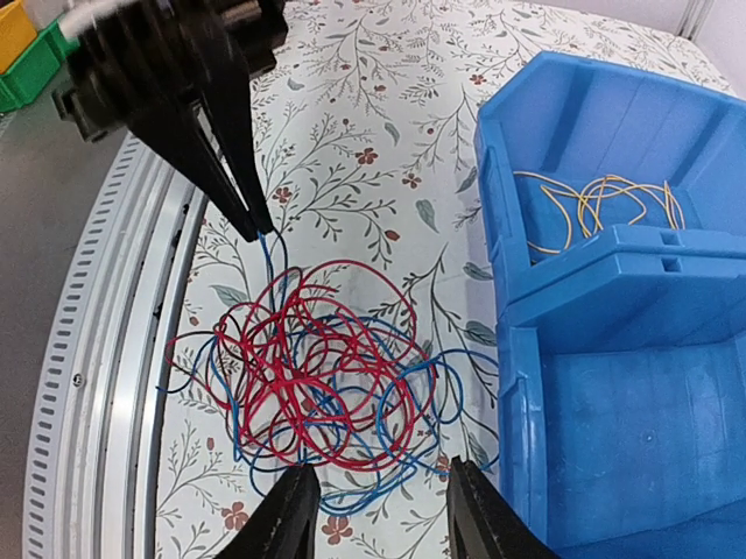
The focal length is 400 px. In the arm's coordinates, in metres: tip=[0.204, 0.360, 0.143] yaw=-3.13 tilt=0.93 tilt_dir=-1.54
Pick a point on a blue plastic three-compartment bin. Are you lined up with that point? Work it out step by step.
Blue plastic three-compartment bin: pixel (623, 326)
Spot straight below the gripper: (384, 474)
Offset right in the image ≈ 0.138 m
Offset up in the image ≈ 0.066 m
Image right, in the arm's axes = (cos(yaw), sin(yaw)) = (cos(-3.13), sin(-3.13)) = (-1.000, -0.012)
Image up, in the arm's axes = (-sin(yaw), cos(yaw)) = (0.012, -1.000)
Move = offset right * image right + offset up * image up = 0.138 * (-1.000, -0.012) + 0.066 * (0.012, -1.000) = (-0.137, -0.068) m
Goal = tip + move = (0.204, 0.360) + (-0.137, -0.068) = (0.067, 0.292) m
Length of the move = sqrt((-0.137)^2 + (-0.068)^2) = 0.153 m
Lined up (within 0.02 m)? 0.153 >= 0.02, so no
